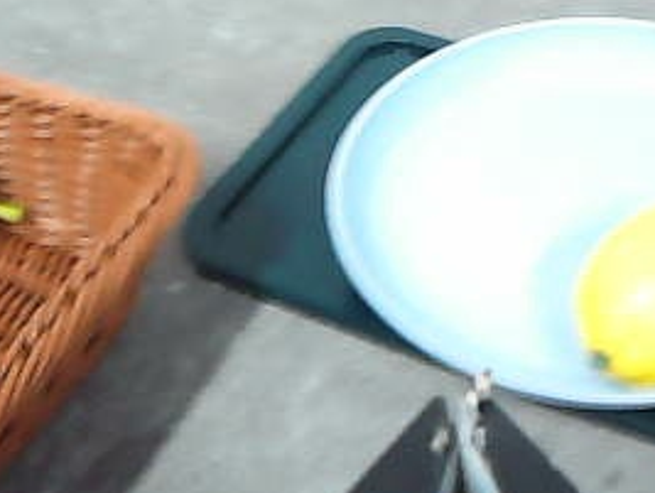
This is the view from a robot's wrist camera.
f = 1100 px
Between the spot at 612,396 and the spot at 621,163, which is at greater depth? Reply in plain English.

Between the spot at 612,396 and the spot at 621,163, the greater distance from the camera belongs to the spot at 621,163.

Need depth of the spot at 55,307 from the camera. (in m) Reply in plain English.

In camera coordinates, the spot at 55,307 has a depth of 0.344 metres.

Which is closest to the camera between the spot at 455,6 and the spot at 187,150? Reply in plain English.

Of the spot at 187,150 and the spot at 455,6, the one nearer the lens is the spot at 187,150.

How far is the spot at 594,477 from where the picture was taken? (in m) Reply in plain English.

The spot at 594,477 is at a depth of 0.343 metres.

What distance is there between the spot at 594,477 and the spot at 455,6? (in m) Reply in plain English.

A straight line from the spot at 594,477 to the spot at 455,6 would be 0.266 metres long.

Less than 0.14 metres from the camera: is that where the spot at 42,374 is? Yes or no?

no

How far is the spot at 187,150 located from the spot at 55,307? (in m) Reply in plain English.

The spot at 187,150 and the spot at 55,307 sit about 0.076 metres from each other.

